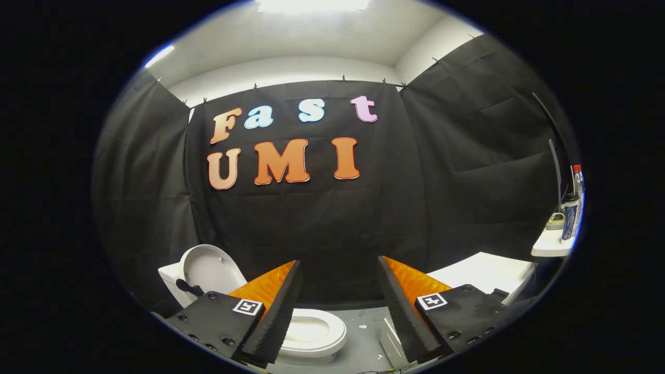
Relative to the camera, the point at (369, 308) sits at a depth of 1122 mm.
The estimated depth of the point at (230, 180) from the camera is 1136 mm.
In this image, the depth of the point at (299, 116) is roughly 1200 mm.
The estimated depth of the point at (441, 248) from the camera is 1070 mm.
